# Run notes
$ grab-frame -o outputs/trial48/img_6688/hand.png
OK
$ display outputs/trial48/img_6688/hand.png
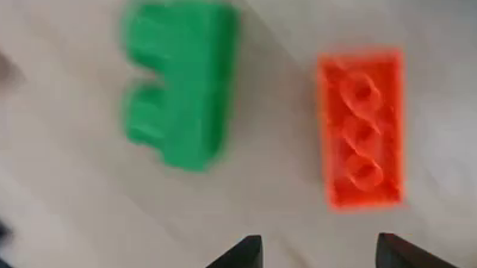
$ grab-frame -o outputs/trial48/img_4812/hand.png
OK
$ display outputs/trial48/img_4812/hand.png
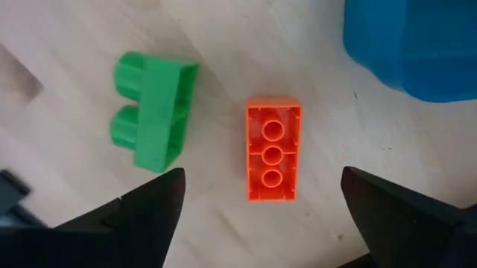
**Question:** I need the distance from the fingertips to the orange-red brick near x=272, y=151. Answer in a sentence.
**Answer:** The orange-red brick near x=272, y=151 sits 4.6 cm from the gripper's fingertips.

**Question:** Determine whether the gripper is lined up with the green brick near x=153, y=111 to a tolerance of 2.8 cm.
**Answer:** No

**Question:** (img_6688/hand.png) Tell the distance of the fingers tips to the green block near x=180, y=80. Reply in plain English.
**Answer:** Straight-line range from the fingertips to the green block near x=180, y=80: 7.9 cm.

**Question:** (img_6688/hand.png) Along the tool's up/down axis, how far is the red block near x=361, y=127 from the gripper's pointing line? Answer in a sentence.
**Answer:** For the arm to point straight at the red block near x=361, y=127, its up/down shift in the gripper's own frame is 2.2 cm up.

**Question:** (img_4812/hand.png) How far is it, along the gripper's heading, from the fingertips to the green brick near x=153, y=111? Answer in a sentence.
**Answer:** The forward distance from the fingertips along the gripper's axis to the green brick near x=153, y=111 is 3.1 cm.

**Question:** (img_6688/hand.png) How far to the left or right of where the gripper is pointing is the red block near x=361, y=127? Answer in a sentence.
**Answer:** To be in line with the red block near x=361, y=127, the fingertips should slide 2.2 cm right.

